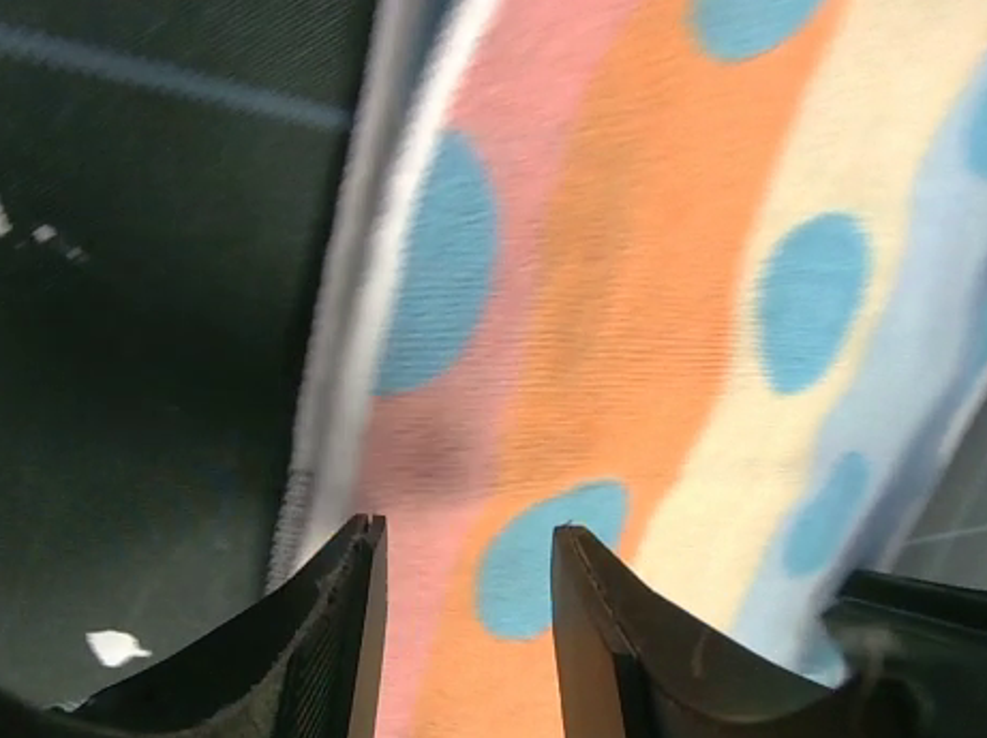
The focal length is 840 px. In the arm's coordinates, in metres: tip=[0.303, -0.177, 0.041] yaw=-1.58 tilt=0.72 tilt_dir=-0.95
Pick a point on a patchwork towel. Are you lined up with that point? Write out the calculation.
Patchwork towel: at (743, 189)
Spot straight below the gripper: (406, 489)
Gap right in the picture ~ 0.086 m
Gap up in the picture ~ 0.049 m
Picture right, in the arm's axes = (cos(yaw), sin(yaw)) = (cos(-1.58), sin(-1.58)) = (-0.009, -1.000)
Picture up, in the arm's axes = (-sin(yaw), cos(yaw)) = (1.000, -0.009)
Move = gap right * picture right + gap up * picture up = 0.086 * (-0.009, -1.000) + 0.049 * (1.000, -0.009) = (0.048, -0.086) m
New position = tip + move = (0.303, -0.177) + (0.048, -0.086) = (0.351, -0.263) m
Length of the move = sqrt(0.048**2 + (-0.086)**2) = 0.098 m
Lined up (within 0.02 m)? 0.098 >= 0.02, so no
